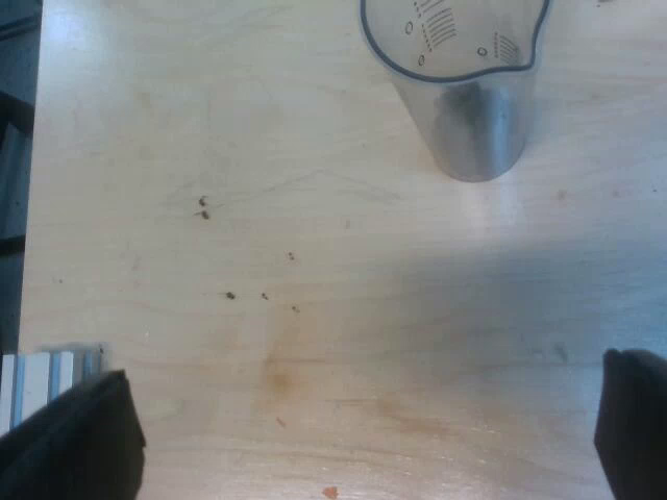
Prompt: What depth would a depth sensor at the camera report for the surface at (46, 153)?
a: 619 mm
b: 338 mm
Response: b

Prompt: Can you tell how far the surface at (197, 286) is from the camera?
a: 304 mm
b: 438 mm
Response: a

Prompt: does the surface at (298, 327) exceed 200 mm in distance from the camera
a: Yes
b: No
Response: a

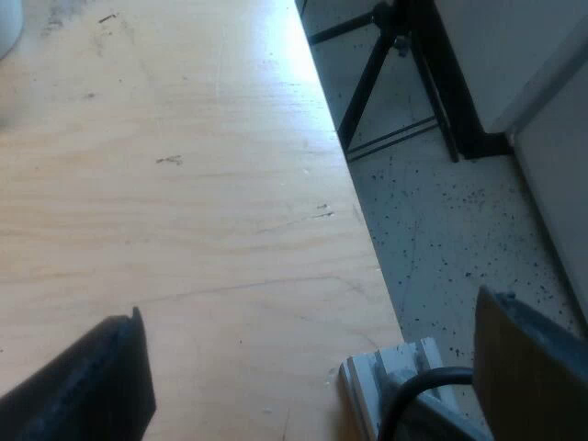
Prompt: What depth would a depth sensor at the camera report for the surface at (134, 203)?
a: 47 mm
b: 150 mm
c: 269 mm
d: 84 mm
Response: c

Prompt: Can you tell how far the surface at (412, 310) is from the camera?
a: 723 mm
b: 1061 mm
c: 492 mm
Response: b

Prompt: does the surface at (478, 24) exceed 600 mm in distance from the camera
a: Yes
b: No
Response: a

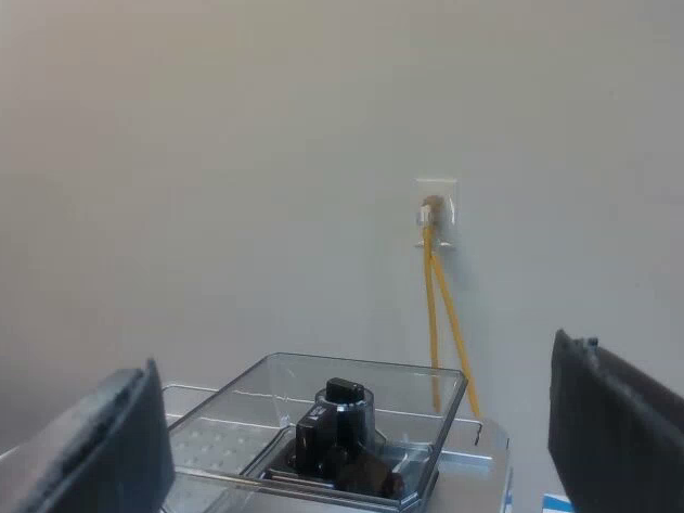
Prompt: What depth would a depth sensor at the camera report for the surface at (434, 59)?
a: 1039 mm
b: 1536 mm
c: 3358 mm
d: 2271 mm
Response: a

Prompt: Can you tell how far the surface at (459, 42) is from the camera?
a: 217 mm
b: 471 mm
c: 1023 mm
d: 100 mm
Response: c

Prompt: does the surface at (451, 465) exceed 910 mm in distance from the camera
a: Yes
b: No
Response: b

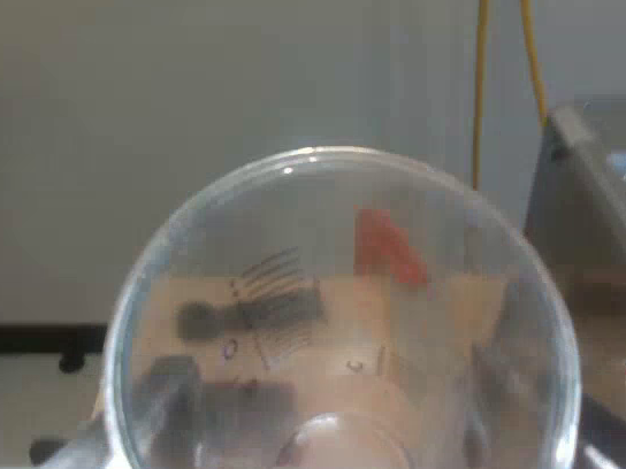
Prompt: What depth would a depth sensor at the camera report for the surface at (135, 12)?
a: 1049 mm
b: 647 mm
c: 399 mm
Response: a

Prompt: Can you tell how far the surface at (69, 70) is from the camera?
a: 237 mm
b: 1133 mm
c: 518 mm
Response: b

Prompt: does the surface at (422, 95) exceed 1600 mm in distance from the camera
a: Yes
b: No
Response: b

